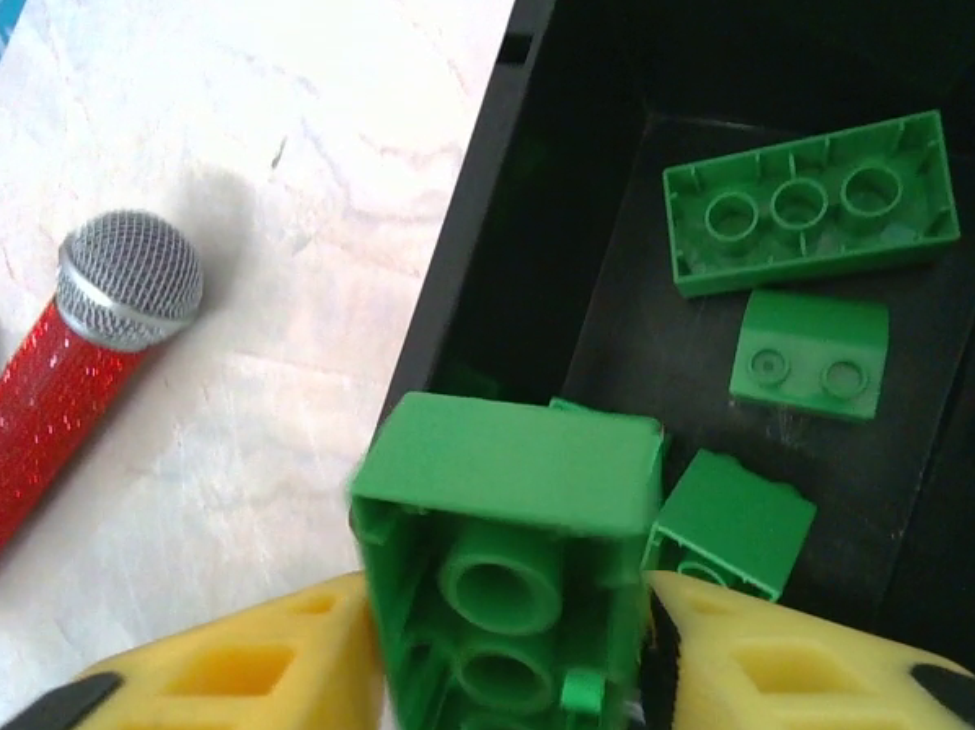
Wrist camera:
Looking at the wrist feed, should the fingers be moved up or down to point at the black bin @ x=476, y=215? up
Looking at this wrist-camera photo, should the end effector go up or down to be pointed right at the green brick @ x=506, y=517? up
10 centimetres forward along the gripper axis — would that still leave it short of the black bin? Nope.
